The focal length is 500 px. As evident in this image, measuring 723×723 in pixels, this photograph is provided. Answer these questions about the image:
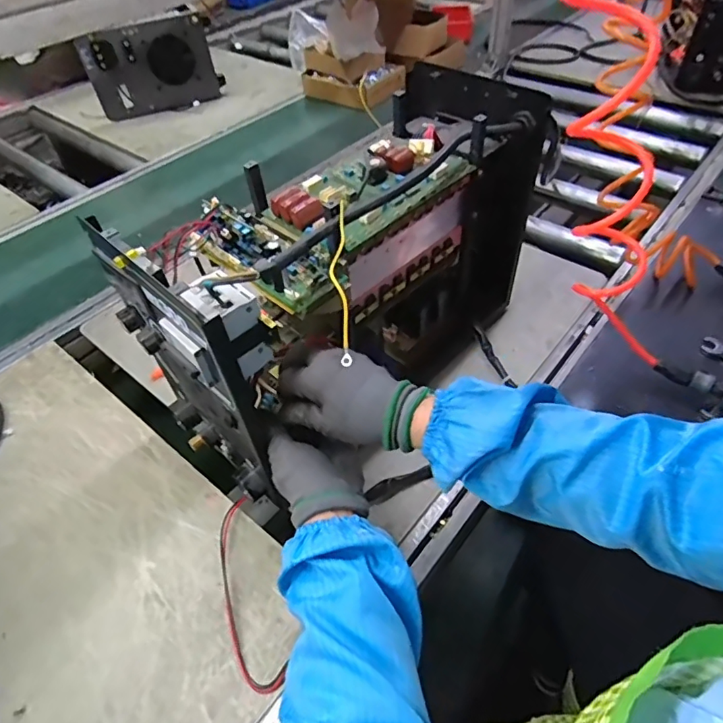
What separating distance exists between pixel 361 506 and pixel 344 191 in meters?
0.32

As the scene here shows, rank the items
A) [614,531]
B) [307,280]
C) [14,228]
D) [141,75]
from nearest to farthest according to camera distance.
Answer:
[614,531]
[307,280]
[14,228]
[141,75]

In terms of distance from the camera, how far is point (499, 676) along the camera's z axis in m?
1.02

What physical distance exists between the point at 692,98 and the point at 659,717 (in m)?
1.42

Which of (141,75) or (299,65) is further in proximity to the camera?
(299,65)

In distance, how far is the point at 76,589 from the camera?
518 millimetres

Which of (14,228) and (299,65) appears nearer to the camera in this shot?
(14,228)

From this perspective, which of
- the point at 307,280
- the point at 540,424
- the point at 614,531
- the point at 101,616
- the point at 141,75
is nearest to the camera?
the point at 614,531

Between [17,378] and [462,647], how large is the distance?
3.177 ft

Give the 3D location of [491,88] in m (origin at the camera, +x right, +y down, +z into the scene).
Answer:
(0.151, -0.318, 0.584)

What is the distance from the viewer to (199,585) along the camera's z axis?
0.51 m

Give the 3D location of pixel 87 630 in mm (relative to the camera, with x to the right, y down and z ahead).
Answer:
(-268, 263, 491)

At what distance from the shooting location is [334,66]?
1285 mm

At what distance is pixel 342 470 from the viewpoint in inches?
18.35

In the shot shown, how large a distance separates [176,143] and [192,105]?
233mm

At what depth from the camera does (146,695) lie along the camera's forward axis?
1.485ft

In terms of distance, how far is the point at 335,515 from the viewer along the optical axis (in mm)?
431

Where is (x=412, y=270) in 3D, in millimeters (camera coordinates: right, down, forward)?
(60, -108, 593)

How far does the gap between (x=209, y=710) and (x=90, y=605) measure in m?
0.17

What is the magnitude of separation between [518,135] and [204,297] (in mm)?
432

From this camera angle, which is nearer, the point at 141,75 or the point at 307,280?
the point at 307,280

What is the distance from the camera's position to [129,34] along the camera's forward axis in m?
1.22

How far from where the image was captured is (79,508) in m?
0.58
